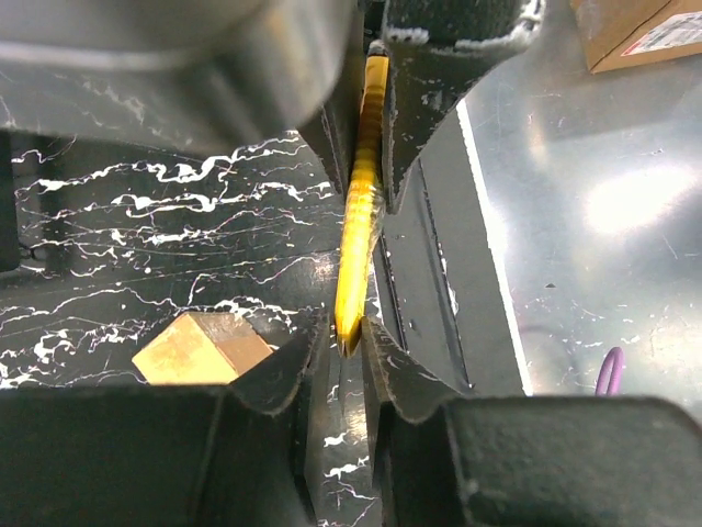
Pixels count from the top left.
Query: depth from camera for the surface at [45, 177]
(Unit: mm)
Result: 498 millimeters
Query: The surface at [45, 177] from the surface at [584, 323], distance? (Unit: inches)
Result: 25.6 inches
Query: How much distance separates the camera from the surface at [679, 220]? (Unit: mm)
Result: 504 millimeters
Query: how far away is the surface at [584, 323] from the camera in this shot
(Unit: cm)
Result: 48.9 centimeters
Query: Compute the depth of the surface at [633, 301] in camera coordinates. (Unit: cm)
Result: 49.3 centimeters
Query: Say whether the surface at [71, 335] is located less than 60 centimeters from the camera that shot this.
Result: yes
